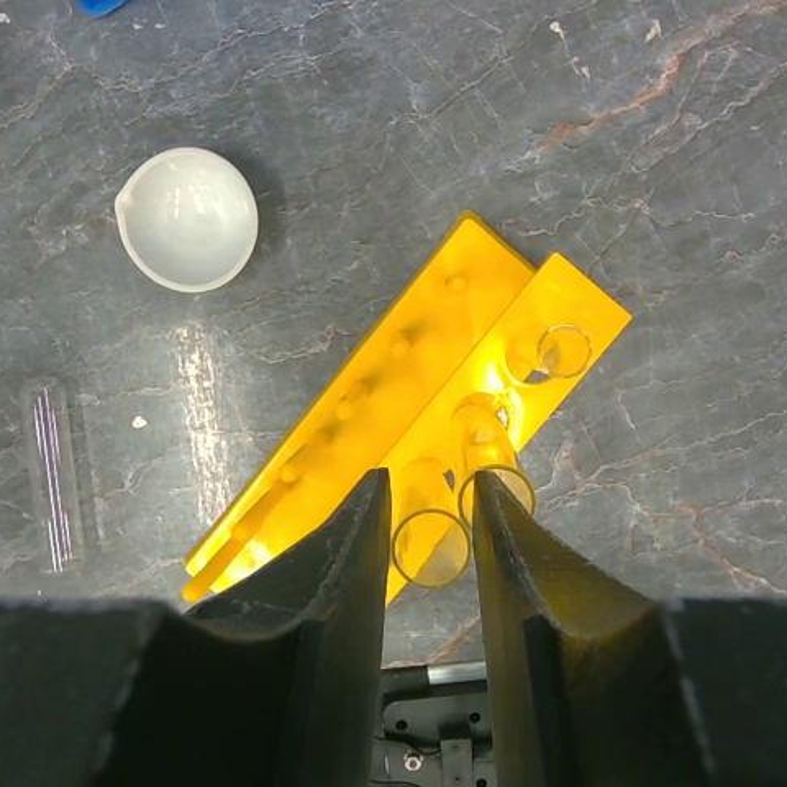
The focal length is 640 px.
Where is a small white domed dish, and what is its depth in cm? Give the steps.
Pixel: (186, 209)
Endpoints: (138, 169), (240, 271)
Apparent span = √((240 − 138)² + (271 − 169)²) = 144 px
Physical span ≈ 6.6 cm
Depth = focal length × physical span ÷ apparent span = 640 × 6.6 ÷ 144 = 29.3 cm
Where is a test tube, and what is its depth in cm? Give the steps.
Pixel: (43, 397)
Endpoints: (41, 379), (63, 571)
Apparent span = √((63 − 41)² + (571 − 379)²) = 193 px
Physical span ≈ 10.4 cm
Depth = focal length × physical span ÷ apparent span = 640 × 10.4 ÷ 193 = 34.5 cm
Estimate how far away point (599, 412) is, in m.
0.336
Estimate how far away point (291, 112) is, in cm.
31.2
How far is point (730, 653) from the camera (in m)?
0.032
